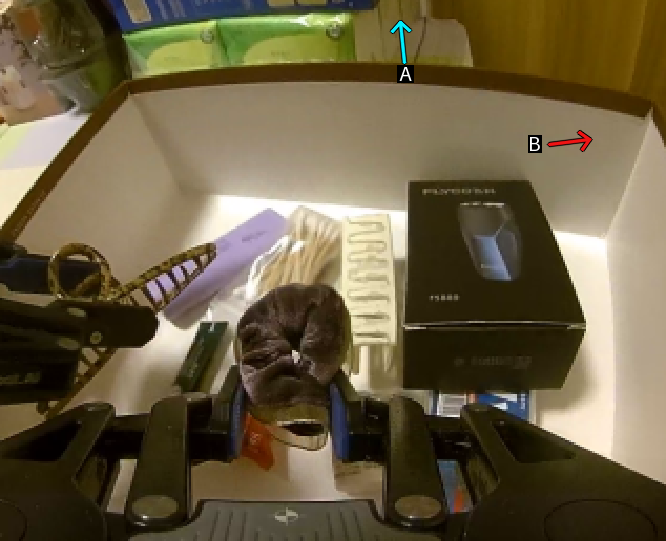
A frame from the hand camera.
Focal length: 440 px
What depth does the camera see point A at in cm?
41.1
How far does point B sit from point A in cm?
27.7
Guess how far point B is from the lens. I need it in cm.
21.6
